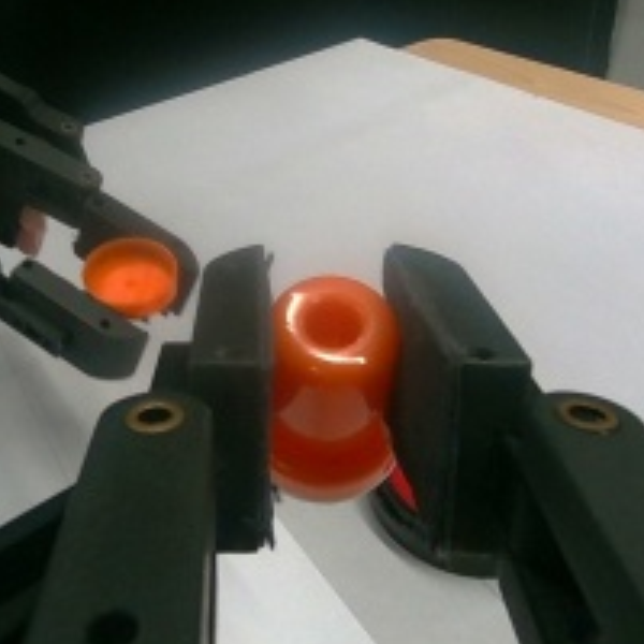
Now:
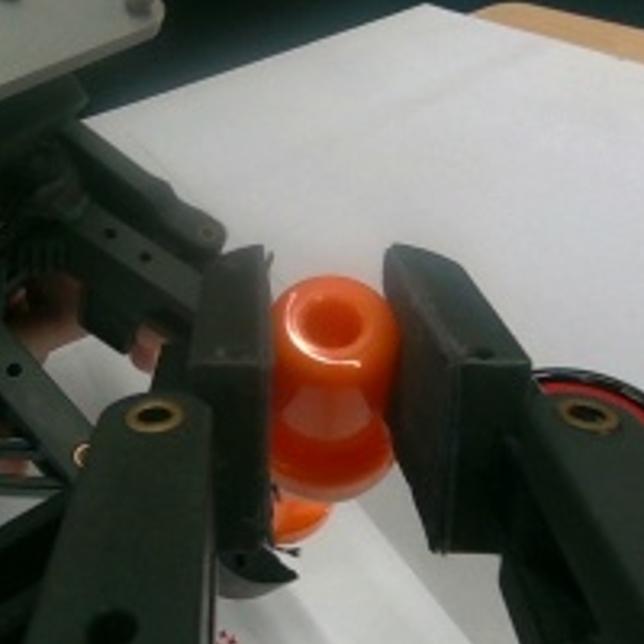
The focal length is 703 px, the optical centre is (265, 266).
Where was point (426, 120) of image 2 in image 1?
[355, 151]
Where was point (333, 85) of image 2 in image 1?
[269, 115]
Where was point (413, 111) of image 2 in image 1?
[344, 141]
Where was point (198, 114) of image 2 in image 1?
[139, 141]
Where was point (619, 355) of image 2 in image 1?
hidden
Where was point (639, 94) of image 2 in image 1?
[550, 130]
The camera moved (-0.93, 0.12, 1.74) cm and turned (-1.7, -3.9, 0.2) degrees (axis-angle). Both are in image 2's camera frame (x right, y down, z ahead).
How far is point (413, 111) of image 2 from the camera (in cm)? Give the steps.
Same point in image 1: (344, 141)
Lens distortion: small
Corrected for the turn = (344, 141) rotated by (1.7, 3.9, -0.2) degrees = (393, 118)
Parallax in x = 393 − 413 = -20 px
Pixels from centre = 393 − 265 = 128 px
Depth = (focal length × move right − pixels from centre × move ahead) ÷ parallax = (703 × (-0.93) − 128 × 1.74) ÷ (-20) = (-653.79 − 222.72) ÷ (-20) = -876.51 ÷ (-20) = 43.8 cm
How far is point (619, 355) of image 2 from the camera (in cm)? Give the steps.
Same point in image 1: hidden, so can't triangulate
Depth by eye ≈ 25.2 cm
